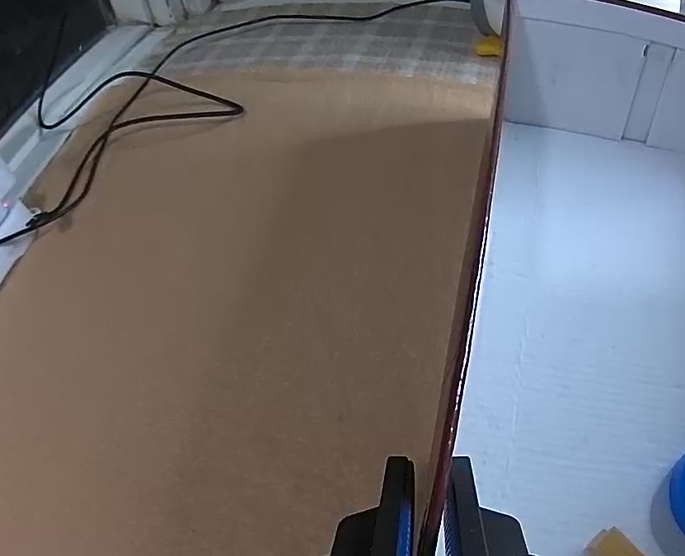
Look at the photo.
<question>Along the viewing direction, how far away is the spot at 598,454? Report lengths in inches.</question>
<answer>7.2 in</answer>
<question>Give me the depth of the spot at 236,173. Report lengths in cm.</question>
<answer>32.2 cm</answer>
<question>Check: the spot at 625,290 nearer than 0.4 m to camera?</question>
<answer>yep</answer>
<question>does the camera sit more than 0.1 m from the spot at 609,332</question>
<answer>yep</answer>
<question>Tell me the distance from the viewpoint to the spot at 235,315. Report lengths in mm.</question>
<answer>255 mm</answer>
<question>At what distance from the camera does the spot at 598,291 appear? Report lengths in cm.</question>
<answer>22.8 cm</answer>
